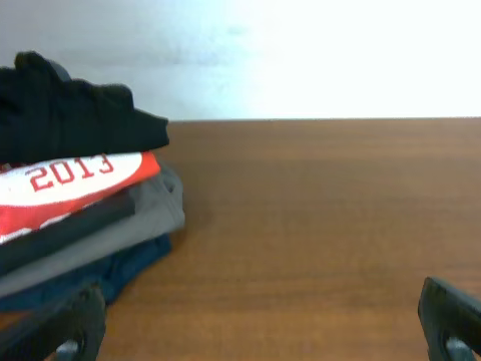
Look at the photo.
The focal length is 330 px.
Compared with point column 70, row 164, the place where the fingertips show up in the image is lower.
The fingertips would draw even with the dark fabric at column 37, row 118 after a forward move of 22.1 cm.
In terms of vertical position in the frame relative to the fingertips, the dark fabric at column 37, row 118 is further up.
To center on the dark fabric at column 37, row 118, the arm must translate left.
